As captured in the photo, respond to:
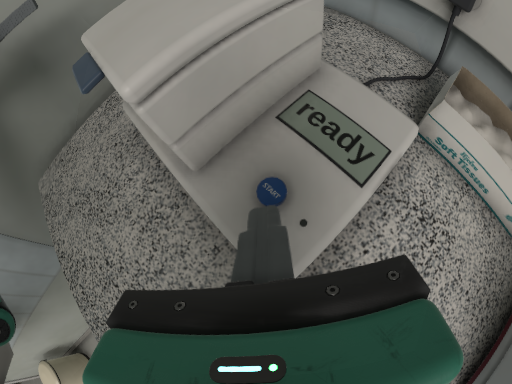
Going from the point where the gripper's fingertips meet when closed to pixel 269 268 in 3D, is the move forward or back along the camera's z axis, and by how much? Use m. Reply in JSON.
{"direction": "back", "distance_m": 0.064}

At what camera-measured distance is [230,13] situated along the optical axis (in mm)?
127

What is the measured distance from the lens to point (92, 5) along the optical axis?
0.251 m

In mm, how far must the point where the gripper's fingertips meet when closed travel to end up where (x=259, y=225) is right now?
27

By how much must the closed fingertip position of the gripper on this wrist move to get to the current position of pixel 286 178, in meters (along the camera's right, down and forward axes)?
(0.022, -0.032, 0.056)

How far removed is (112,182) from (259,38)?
0.960 ft

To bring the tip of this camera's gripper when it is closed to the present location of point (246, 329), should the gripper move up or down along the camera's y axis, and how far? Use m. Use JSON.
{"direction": "down", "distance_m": 0.020}

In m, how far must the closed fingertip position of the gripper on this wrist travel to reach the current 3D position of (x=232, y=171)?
0.083

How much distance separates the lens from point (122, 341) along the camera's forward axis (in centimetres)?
5.6

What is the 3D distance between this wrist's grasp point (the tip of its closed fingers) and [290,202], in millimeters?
55

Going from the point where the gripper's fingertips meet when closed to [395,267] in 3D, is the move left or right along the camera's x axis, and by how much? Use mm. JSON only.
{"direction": "right", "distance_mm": 40}

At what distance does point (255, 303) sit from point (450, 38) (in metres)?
0.451

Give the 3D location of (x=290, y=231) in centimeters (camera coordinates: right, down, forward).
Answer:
(3.0, 3.5, 20.4)

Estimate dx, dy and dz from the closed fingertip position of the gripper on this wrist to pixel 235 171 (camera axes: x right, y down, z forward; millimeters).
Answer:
(-27, -39, 66)

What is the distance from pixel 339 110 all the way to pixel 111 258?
0.347m

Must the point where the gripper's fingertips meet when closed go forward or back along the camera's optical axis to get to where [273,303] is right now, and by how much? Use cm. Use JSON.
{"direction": "back", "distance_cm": 9.8}

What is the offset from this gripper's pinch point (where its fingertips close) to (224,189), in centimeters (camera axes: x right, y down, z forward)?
(-3.7, -2.1, 6.2)

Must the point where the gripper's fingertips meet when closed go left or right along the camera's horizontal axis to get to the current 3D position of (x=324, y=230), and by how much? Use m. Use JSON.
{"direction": "right", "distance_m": 0.054}

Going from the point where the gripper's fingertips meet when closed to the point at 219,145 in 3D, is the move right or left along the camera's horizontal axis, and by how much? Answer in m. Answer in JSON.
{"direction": "left", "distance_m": 0.043}

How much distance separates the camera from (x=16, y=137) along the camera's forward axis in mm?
291
